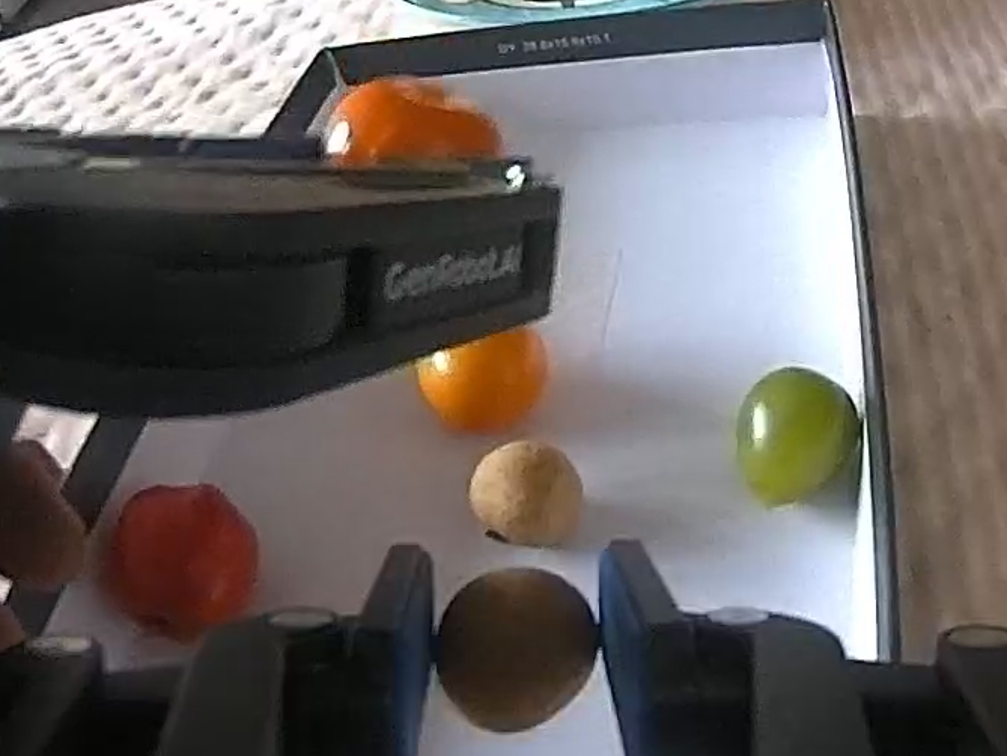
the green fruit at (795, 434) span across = 3cm.
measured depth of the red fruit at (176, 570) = 23cm.
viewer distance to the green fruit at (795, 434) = 23cm.
